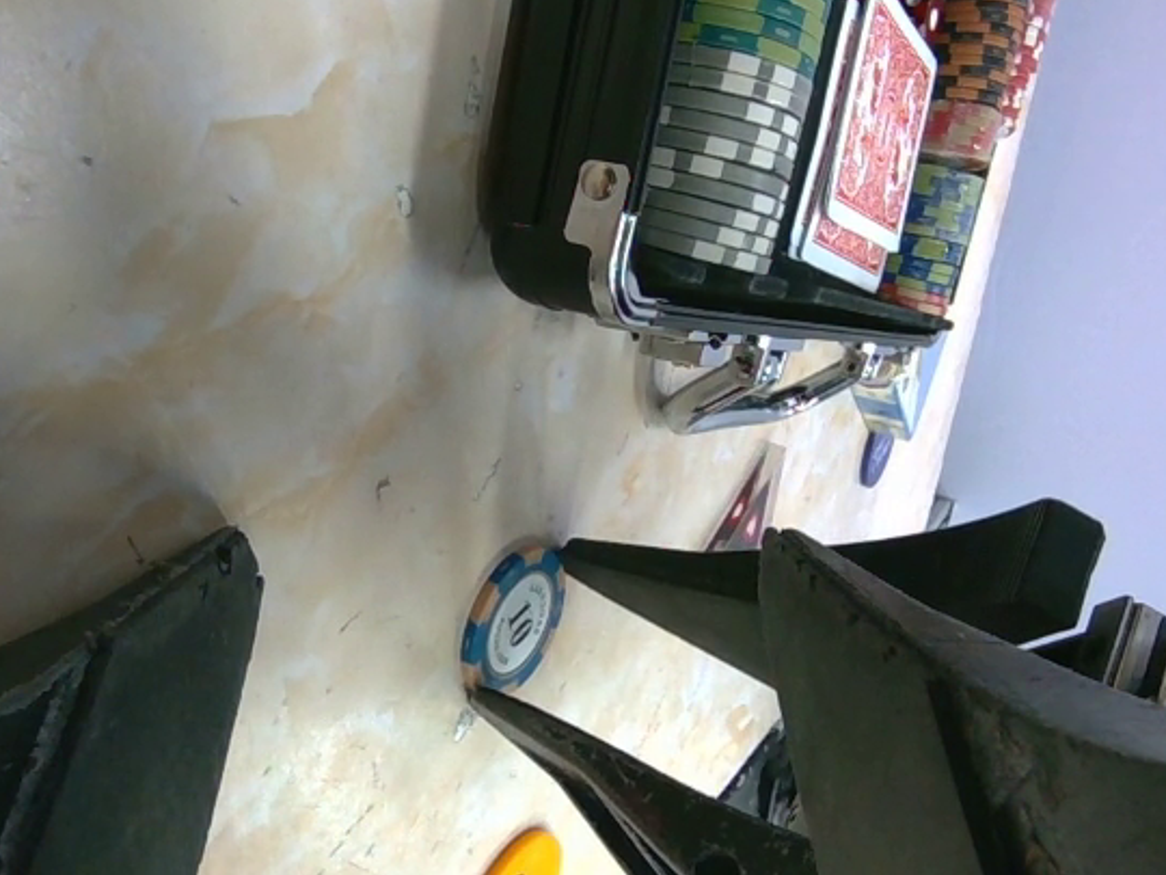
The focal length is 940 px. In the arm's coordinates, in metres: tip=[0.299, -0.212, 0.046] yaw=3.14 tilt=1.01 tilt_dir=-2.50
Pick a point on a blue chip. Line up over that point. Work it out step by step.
Blue chip: pixel (512, 623)
Where the gripper would land: (346, 494)
Gap right in the image ≈ 0.054 m
Gap up in the image ≈ -0.054 m
Image right, in the arm's axes = (cos(yaw), sin(yaw)) = (cos(3.14), sin(3.14)) = (-1.000, 0.002)
Image up, in the arm's axes = (-sin(yaw), cos(yaw)) = (-0.002, -1.000)
Move = gap right * image right + gap up * image up = 0.054 * (-1.000, 0.002) + (-0.054) * (-0.002, -1.000) = (-0.054, 0.054) m
Target = tip + move = (0.299, -0.212) + (-0.054, 0.054) = (0.245, -0.158) m
Distance to move = sqrt((-0.054)^2 + 0.054^2) = 0.076 m
Lined up to begin with (within 0.02 m)? 0.076 >= 0.02, so no
